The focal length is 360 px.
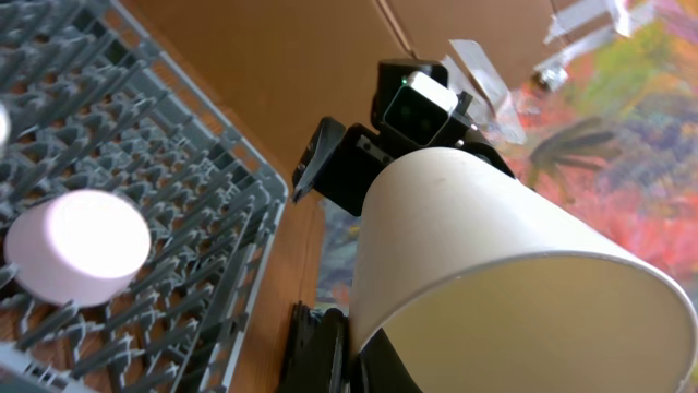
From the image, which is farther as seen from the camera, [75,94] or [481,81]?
[481,81]

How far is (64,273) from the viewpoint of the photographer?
0.306 meters

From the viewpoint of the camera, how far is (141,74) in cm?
58.4

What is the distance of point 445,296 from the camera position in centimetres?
13.3

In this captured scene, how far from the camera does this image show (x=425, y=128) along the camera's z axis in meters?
0.263

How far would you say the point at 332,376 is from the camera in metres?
0.061

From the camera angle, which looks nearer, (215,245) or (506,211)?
(506,211)

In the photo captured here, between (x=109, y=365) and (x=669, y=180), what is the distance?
4.613 ft

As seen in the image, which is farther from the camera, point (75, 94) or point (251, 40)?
point (251, 40)

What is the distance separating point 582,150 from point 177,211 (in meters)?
1.055

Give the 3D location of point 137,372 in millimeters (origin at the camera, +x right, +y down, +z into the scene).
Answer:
(-233, 193, 386)

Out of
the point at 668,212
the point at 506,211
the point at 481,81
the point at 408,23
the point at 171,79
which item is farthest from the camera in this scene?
the point at 668,212

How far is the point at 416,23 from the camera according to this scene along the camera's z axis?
80.2 centimetres

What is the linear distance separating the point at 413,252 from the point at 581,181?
3.901 ft

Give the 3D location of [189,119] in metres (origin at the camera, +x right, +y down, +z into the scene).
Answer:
(-0.284, -0.138, 0.624)

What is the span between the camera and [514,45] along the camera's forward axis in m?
0.836

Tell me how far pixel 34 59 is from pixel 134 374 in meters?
0.409

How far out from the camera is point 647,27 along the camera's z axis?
861mm

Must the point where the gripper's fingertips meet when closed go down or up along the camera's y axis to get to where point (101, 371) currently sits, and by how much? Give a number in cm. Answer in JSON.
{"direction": "down", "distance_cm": 14.4}

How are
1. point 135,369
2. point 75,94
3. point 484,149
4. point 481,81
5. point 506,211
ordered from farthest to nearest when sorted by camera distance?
point 481,81
point 75,94
point 135,369
point 484,149
point 506,211

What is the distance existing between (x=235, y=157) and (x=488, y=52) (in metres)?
0.635

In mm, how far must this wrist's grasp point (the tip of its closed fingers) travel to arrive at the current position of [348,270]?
1086

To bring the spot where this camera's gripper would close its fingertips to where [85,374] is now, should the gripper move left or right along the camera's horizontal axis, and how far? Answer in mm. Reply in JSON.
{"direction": "left", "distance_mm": 250}

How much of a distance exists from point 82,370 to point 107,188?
0.751 feet

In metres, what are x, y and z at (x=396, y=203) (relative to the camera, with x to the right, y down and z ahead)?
(0.014, 0.002, 0.110)

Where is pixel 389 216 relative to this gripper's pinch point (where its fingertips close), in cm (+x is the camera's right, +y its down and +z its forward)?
(1.3, -2.8, 1.0)

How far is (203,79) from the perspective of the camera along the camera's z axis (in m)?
0.853
